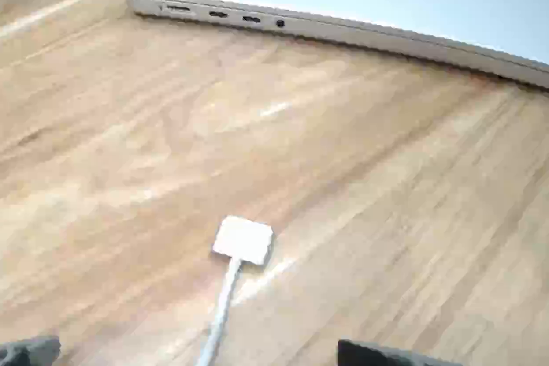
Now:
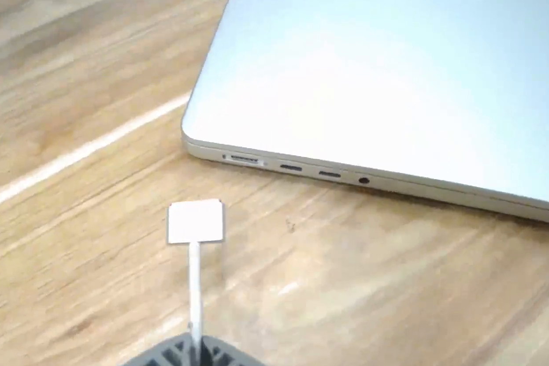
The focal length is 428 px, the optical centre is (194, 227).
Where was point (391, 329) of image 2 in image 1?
[300, 134]
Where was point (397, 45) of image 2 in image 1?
out of view
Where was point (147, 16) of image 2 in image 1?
out of view
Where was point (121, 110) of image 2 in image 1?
out of view
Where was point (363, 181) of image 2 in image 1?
[280, 24]
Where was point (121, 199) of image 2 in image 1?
[71, 47]
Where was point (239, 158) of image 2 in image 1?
[173, 7]
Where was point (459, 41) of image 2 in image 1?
out of view
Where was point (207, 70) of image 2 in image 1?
out of view
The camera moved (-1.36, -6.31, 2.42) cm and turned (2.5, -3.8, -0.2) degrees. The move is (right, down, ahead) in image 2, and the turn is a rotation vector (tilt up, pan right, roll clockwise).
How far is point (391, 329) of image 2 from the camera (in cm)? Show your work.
Match in image 1: (300, 134)
Lens distortion: too large to triangulate
Depth by eye ~ 13.9 cm
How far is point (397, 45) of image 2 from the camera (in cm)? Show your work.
Match in image 1: out of view, so can't triangulate
Depth by eye ~ 18.5 cm
